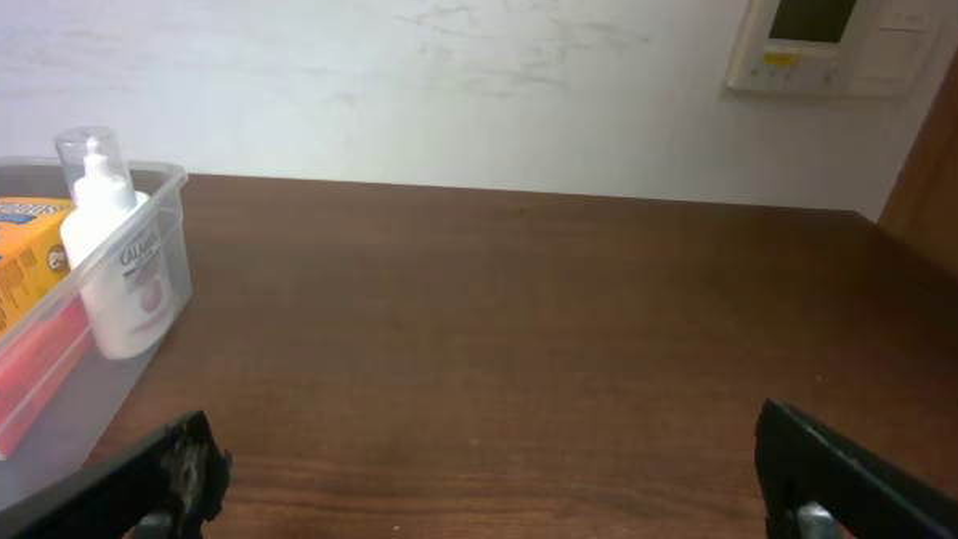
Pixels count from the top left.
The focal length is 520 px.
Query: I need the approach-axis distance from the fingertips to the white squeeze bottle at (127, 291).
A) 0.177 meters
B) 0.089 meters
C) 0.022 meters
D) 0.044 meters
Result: A)
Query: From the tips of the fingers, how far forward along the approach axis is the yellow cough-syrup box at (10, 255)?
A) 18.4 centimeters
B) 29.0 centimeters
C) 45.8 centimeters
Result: A)
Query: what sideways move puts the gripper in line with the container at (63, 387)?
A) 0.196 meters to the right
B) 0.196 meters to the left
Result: B)
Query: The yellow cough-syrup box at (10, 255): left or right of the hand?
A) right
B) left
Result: B)
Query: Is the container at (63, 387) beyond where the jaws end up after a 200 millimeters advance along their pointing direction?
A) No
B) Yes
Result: A)
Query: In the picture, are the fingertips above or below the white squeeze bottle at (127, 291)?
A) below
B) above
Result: A)
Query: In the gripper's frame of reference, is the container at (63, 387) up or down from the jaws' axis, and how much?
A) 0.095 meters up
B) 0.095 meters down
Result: B)
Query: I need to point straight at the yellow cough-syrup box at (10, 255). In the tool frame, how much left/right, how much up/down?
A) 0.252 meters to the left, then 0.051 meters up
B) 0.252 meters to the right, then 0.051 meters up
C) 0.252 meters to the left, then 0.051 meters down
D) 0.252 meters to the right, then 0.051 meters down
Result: C)
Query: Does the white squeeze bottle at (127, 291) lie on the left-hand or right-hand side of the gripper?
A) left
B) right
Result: A)
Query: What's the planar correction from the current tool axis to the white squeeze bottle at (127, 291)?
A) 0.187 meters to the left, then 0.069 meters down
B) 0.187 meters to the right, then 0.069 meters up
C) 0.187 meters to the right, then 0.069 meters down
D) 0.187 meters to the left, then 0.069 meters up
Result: A)
